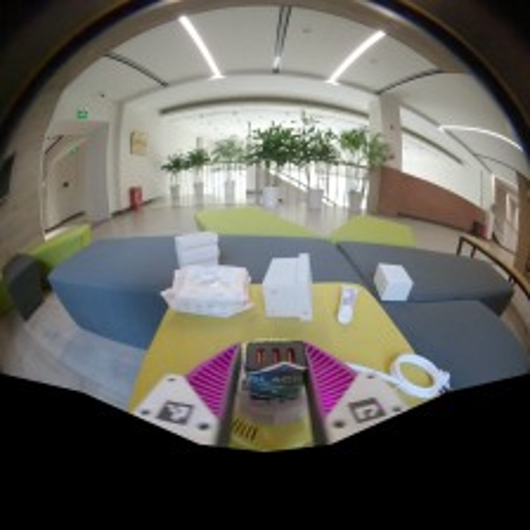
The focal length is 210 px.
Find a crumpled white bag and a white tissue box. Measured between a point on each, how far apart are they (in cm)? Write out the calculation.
Crumpled white bag: at (207, 289), depth: about 33.7 cm
White tissue box: at (287, 287), depth: about 30.8 cm
Gap across the image: about 13.1 cm
Depth gap = 33.7 - 30.8 = 2.9 cm
Distance = sqrt(gap across the image^2 + depth gap^2) = sqrt(13.1^2 + 2.9^2) = 13.4 cm
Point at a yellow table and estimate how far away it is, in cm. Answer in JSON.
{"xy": [356, 337], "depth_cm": 28.8}
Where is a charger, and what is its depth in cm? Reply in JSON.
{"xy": [270, 372], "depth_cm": 13.3}
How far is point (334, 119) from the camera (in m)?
4.813
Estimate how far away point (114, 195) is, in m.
3.355
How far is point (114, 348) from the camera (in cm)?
64.6
